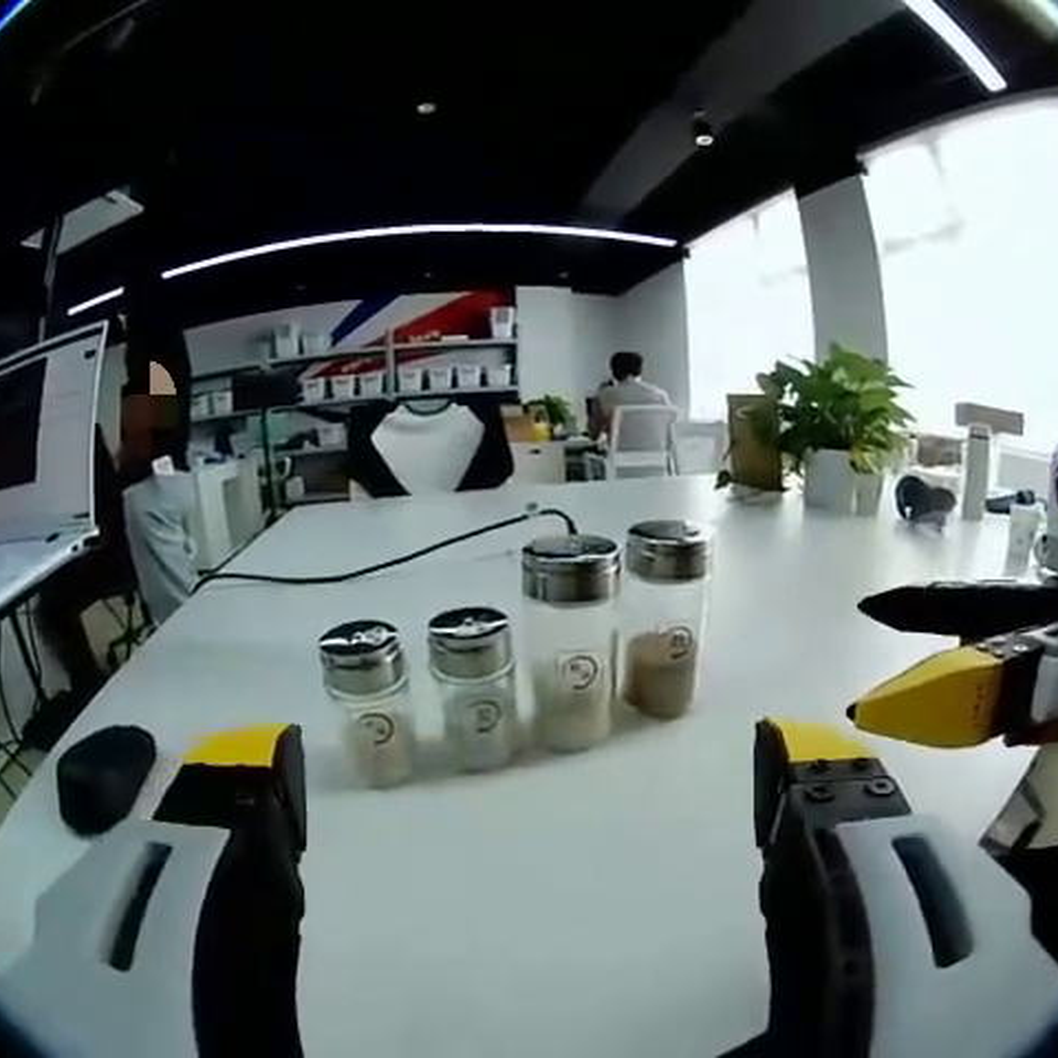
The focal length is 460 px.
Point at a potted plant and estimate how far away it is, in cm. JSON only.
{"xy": [843, 419], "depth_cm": 77.8}
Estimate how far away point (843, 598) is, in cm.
42.9
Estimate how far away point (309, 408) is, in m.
4.74
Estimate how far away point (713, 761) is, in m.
0.23
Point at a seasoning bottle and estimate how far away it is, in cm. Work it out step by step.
Position in the image: (569, 571)
Endpoints: (527, 643), (616, 643)
Apparent size = 616 - 527 = 89 px
Real size ~ 4.8 cm
Depth = focal length * real size / apparent size = 460 * 4.8 / 89 = 24.8 cm
